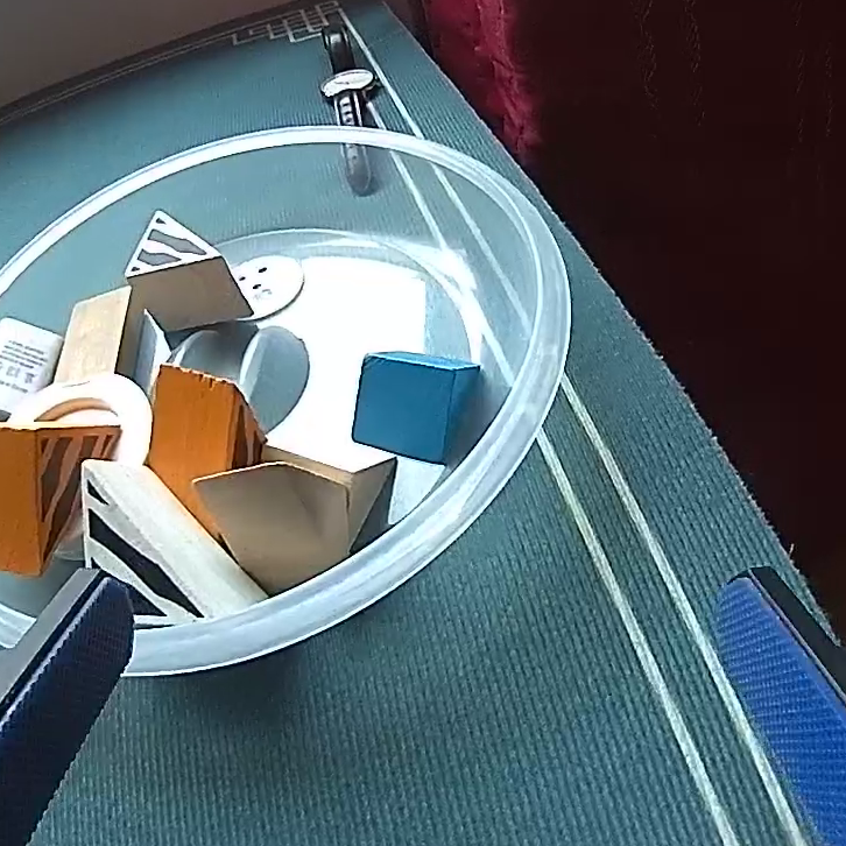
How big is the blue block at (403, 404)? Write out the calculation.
True span ≈ 3.2 cm
Edges: (356, 396), (462, 414)
Span in the image = sqrt((462 - 356)^2 + (414 - 396)^2) = 108 px
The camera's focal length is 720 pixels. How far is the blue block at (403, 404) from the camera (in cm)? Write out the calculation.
Depth = focal length * true span / span in the image = 720 * 3.2 / 108 = 21.3 cm
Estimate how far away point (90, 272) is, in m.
0.283
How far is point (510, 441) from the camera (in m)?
0.169
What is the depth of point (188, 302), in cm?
25.3
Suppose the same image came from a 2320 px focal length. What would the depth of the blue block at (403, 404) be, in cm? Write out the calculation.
Depth = focal length * true span / span in the image = 2320 * 3.2 / 108 = 68.7 cm
